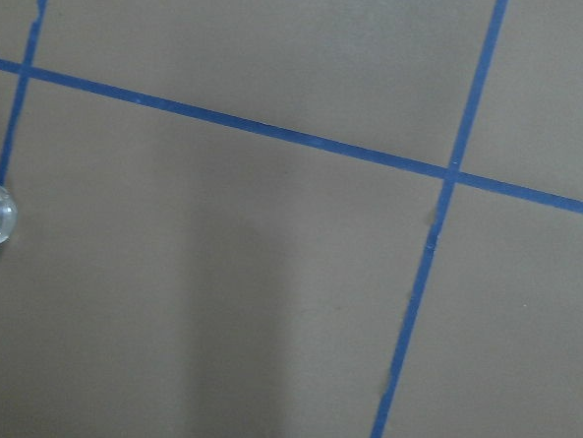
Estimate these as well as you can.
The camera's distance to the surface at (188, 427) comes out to 42.2 cm.
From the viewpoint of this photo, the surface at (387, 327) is 40.5 cm away.
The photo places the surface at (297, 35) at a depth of 39.9 cm.
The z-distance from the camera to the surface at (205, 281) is 41.5 cm.
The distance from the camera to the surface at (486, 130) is 39.1 cm.
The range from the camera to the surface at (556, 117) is 38.7 cm.
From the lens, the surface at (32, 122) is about 42.0 cm away.
